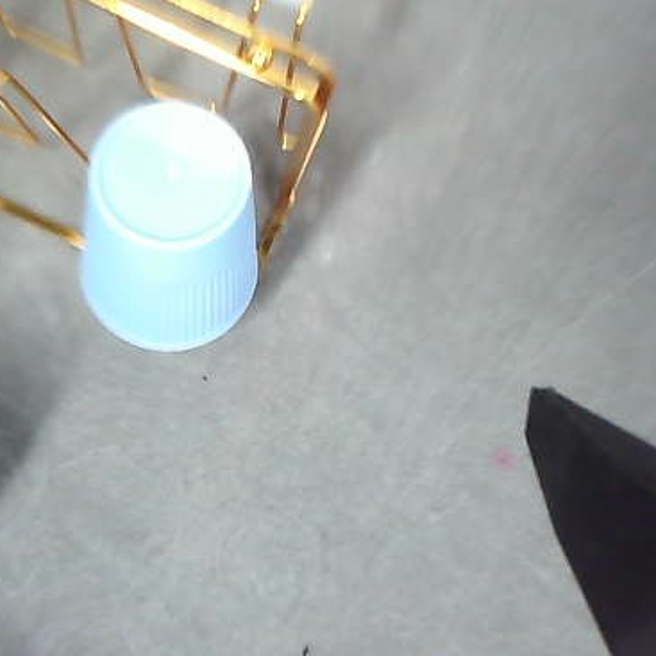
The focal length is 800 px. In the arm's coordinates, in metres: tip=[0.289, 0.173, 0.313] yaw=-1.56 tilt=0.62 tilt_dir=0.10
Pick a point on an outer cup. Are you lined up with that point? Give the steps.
Outer cup: at (170, 208)
Where the gripper would land if it went straight down: (259, 423)
Gap right in the image: about -0.029 m
Gap up in the image: about 0.069 m
Image right, in the arm's axes = (cos(yaw), sin(yaw)) = (cos(-1.56), sin(-1.56)) = (0.011, -1.000)
Image up, in the arm's axes = (-sin(yaw), cos(yaw)) = (1.000, 0.011)
Move = gap right * image right + gap up * image up = -0.029 * (0.011, -1.000) + 0.069 * (1.000, 0.011) = (0.069, 0.030) m
New position = tip + move = (0.289, 0.173) + (0.069, 0.030) = (0.358, 0.203) m
Length of the move = sqrt(0.069^2 + 0.030^2) = 0.075 m
Lined up (within 0.02 m)? 0.075 >= 0.02, so no
